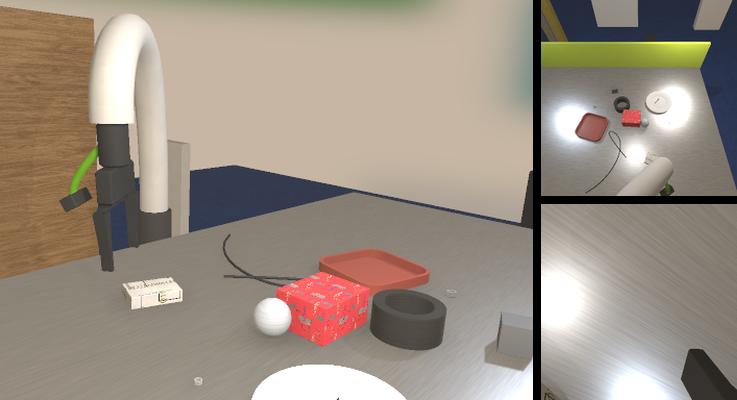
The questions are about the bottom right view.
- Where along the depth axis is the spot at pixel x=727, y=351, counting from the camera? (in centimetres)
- Approx. 19.2 centimetres
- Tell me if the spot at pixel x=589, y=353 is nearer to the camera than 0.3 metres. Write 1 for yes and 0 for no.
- 1
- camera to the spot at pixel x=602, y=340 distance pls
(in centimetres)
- Approx. 15.8 centimetres
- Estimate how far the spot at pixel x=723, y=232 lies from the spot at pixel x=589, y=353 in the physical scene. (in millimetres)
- Approx. 114 millimetres
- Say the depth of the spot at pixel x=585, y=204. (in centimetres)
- Approx. 12.1 centimetres
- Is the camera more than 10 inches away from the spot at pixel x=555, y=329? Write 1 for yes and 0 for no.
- 0
